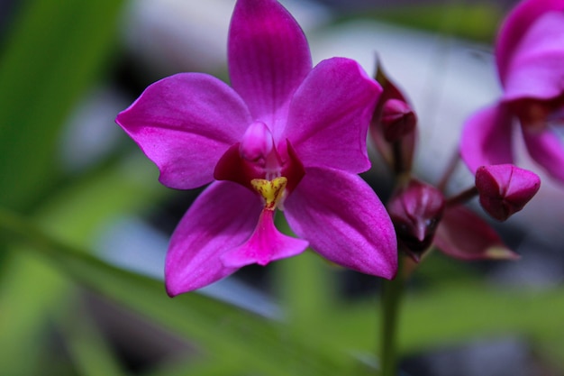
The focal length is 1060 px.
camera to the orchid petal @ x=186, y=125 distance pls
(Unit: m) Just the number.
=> 0.153
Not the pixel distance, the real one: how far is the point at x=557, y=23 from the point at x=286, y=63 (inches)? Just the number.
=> 1.8
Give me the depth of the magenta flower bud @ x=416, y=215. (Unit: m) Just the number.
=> 0.150
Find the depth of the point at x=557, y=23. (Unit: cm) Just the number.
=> 16.9
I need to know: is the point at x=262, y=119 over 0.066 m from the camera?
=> Yes.
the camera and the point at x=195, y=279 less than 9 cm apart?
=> No.
